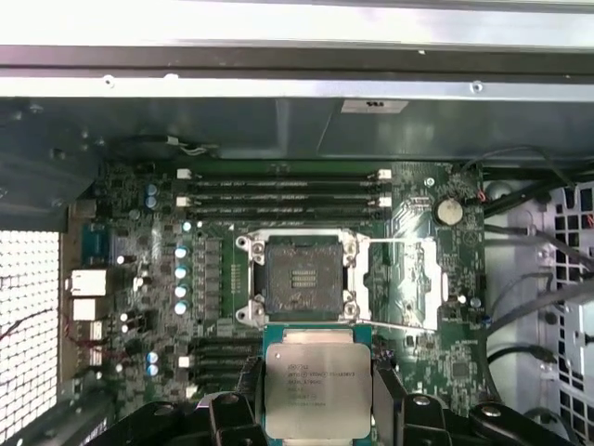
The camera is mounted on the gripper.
Operator: Measure how much further back the surface at 225,218 is relative to the surface at 378,61.
Robot: 14.6 centimeters
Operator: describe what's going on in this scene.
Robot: we're looking down into an open metal computer case with a green motherboard inside. a black gripper at the bottom is holding a square silver chip, and the cpu socket near the middle of the board is open. there are memory slots above and below the socket, and dark cables run along the right side.
Operator: what depth is the cpu near 316,385 at
Robot: 14.8 centimeters
Operator: How far into the scene is the socket near 300,279, counting from the camera?
Robot: 28.0 centimeters
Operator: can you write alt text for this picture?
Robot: a black gripper holds a processor near an open socket on a green motherboard inside a metal computer case.
Operator: How far away from the viewer does the surface at 392,370 sit?
Robot: 14.0 centimeters
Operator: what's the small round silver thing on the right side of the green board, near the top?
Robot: it looks like a coin cell battery.
